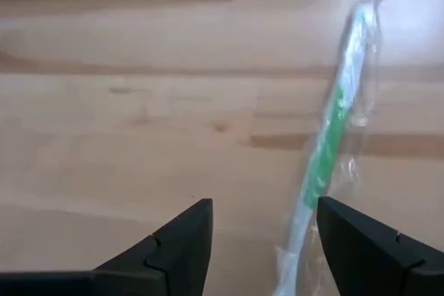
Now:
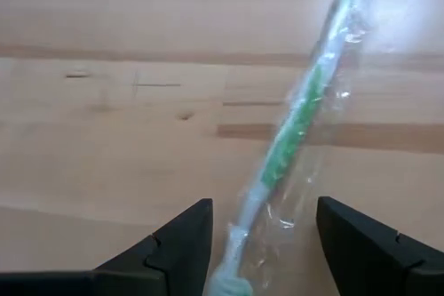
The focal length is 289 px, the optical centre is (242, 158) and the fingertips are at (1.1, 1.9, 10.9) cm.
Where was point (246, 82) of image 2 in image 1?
[276, 94]
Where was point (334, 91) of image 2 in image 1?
[360, 102]
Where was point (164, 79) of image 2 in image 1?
[199, 93]
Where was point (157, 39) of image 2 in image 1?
[192, 55]
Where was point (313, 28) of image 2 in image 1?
[332, 42]
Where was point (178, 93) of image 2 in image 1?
[213, 106]
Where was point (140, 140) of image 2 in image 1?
[180, 150]
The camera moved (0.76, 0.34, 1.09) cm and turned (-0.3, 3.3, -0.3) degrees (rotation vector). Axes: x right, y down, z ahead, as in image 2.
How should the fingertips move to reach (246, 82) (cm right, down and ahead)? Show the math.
Same point in image 1: (276, 94)
Lens distortion: small
Corrected for the turn = (276, 94) rotated by (0.3, -3.3, 0.3) degrees = (260, 93)
Shift in x = 260 - 246 = 14 px
Pixels from centre = 260 - 242 = 18 px
Depth = (focal length × move right - pixels from centre × move ahead) / shift = (289 × 0.76 - 18 × 1.09) / 14 = (219.64 - 19.62) / 14 = 200.02 / 14 = 14.3 cm
Right of the camera = (x - centre x) × depth / focal length = (246 - 242) × 14.3 / 289 = 0.2 cm
Down from the camera = (y - centre y) × depth / focal length = (82 - 158) × 14.3 / 289 = -3.8 cm
Offset = (right, down, depth) - fingertips = (0.2, -3.8, 14.3) - (1.1, 1.9, 10.9) = (-0.9, -5.7, 3.4) cm
Between the fingers? no
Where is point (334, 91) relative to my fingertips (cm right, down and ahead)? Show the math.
Same point in image 1: (360, 102)
Lens distortion: small
Corrected for the turn = (360, 102) rotated by (0.3, -3.3, 0.3) degrees = (341, 102)
Shift in y = 102 - 91 = 11 px
Pixels from centre = 102 - 158 = -56 px
Depth = (focal length × move down - pixels from centre × move ahead) / shift = (289 × 0.34 - (-56) × 1.09) / 11 = (98.26 - (-61.04)) / 11 = 159.3 / 11 = 14.5 cm
Right of the camera = (x - centre x) × depth / focal length = (334 - 242) × 14.5 / 289 = 4.6 cm
Down from the camera = (y - centre y) × depth / focal length = (91 - 158) × 14.5 / 289 = -3.4 cm
Offset = (right, down, depth) - fingertips = (4.6, -3.4, 14.5) - (1.1, 1.9, 10.9) = (3.5, -5.3, 3.6) cm
Between the fingers? no
